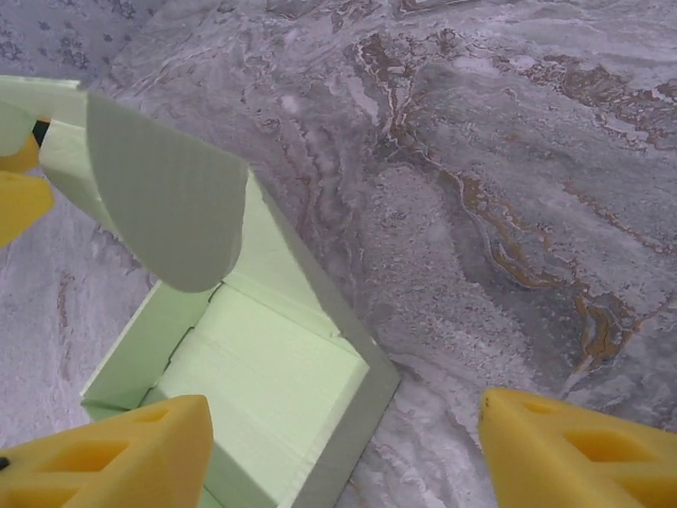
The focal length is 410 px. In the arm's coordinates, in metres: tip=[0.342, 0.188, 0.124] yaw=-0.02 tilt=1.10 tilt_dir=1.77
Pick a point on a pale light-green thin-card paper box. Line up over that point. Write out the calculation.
Pale light-green thin-card paper box: at (245, 325)
Going straight down, the gripper lands at: (446, 470)
Gap right in the picture ≈ -0.112 m
Gap up in the picture ≈ 0.089 m
Picture right, in the arm's axes = (cos(yaw), sin(yaw)) = (cos(-0.02), sin(-0.02)) = (1.000, -0.020)
Picture up, in the arm's axes = (-sin(yaw), cos(yaw)) = (0.020, 1.000)
Move = gap right × picture right + gap up × picture up = -0.112 × (1.000, -0.020) + 0.089 × (0.020, 1.000) = (-0.110, 0.091) m
Goal = tip + move = (0.342, 0.188) + (-0.110, 0.091) = (0.232, 0.279) m
Distance to move = √((-0.110)² + 0.091²) = 0.143 m
Lined up already (within 0.02 m)? 0.143 ≥ 0.02, so no
